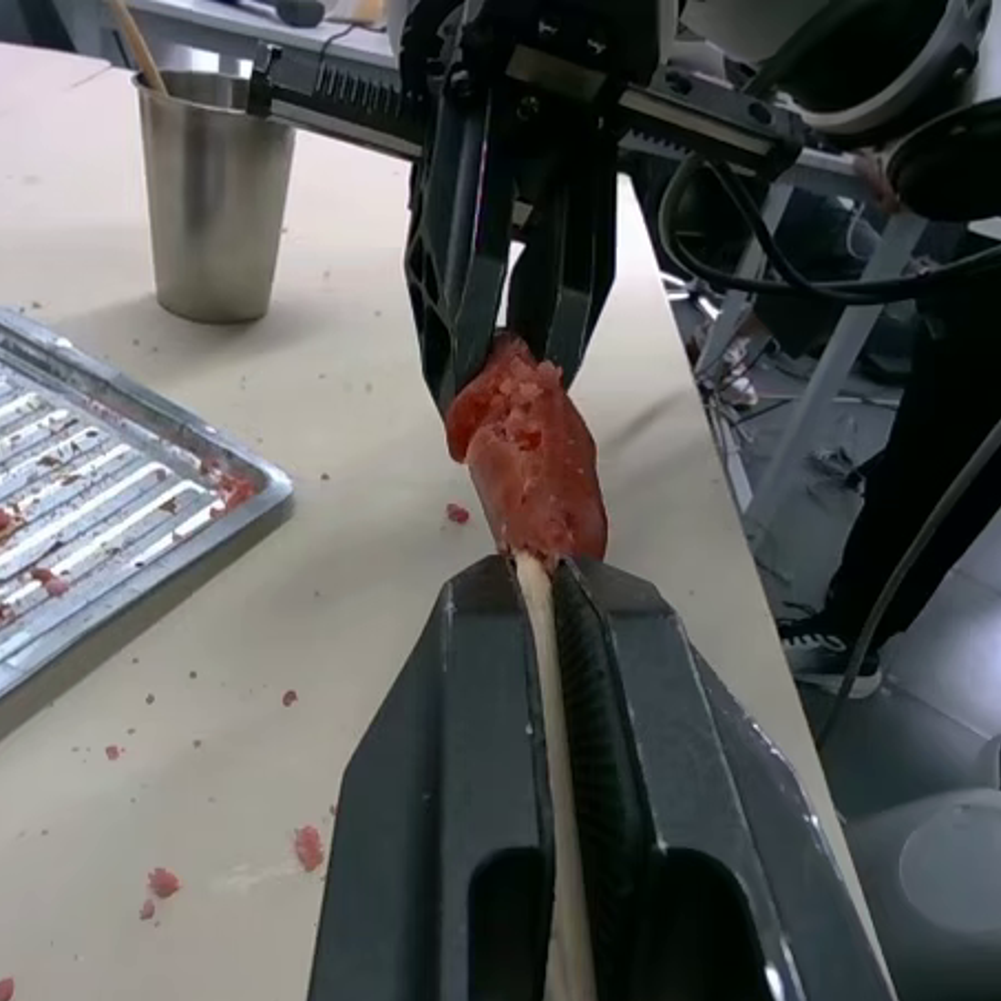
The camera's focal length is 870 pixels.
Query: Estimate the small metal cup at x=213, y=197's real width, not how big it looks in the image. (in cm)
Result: About 5.5 cm.
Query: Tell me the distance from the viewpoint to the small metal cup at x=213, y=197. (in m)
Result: About 0.342 m.
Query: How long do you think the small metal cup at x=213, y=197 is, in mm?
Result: About 100 mm.
